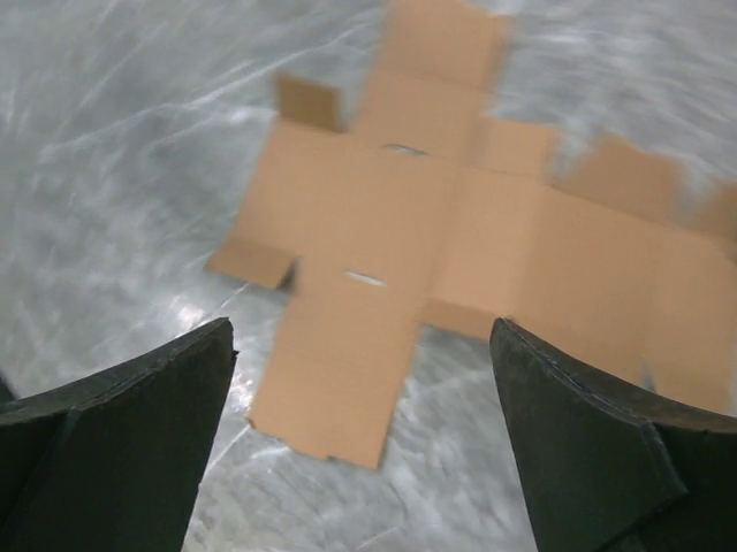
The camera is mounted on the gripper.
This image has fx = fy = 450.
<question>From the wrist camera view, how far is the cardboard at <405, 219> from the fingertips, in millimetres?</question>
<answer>203</answer>
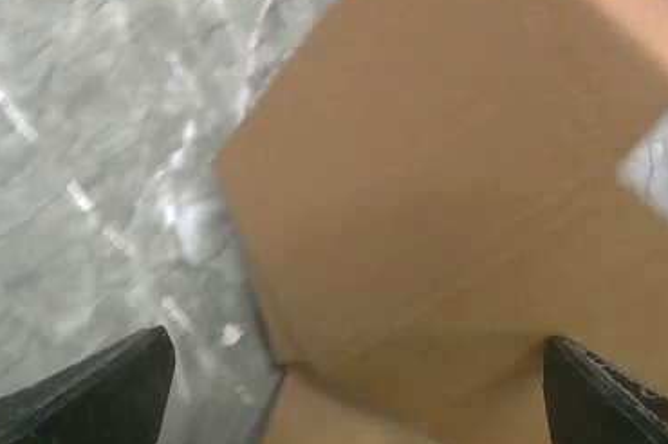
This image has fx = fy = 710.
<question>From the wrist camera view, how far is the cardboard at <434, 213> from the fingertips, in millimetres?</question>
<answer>34</answer>
